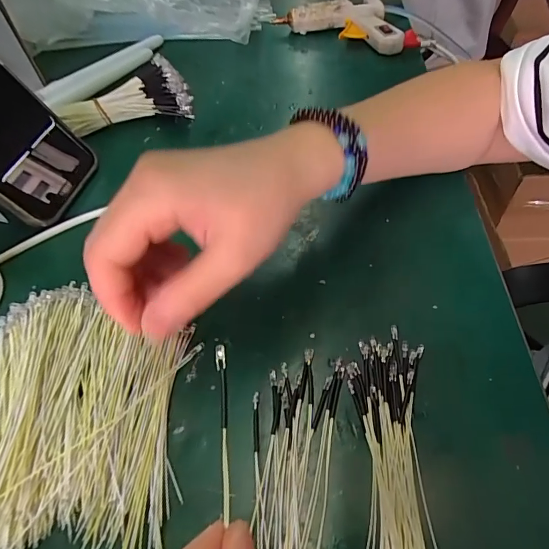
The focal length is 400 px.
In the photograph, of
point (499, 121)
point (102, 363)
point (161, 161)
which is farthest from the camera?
point (499, 121)

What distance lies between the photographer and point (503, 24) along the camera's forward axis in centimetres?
108.6

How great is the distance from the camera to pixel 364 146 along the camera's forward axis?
0.213 metres

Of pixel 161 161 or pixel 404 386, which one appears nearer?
pixel 161 161

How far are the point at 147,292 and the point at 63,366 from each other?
0.240ft

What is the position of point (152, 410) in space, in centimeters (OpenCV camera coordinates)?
(-5.9, 6.7, 23.0)

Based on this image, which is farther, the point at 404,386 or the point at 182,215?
the point at 404,386

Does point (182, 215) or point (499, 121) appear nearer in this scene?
point (182, 215)

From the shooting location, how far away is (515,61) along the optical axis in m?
0.245

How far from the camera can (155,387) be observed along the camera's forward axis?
0.231 m

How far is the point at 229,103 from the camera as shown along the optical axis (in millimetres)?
389

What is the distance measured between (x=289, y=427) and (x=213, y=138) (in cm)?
25.3

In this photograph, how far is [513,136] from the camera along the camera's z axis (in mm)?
256

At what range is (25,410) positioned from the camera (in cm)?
22.6

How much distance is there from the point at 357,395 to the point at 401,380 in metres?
0.025

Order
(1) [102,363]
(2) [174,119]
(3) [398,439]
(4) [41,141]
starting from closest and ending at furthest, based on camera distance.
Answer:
(3) [398,439] < (1) [102,363] < (4) [41,141] < (2) [174,119]

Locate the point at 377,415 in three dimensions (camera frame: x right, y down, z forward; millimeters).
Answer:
(55, 71, 213)

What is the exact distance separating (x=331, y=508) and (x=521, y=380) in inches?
5.49

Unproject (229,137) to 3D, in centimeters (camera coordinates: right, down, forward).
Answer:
(-3.8, -12.5, 35.9)

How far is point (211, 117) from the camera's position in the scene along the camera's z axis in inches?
14.86

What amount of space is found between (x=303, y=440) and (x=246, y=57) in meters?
0.404

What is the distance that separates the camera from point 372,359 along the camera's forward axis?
227 millimetres

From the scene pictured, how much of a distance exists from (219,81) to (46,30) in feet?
0.639
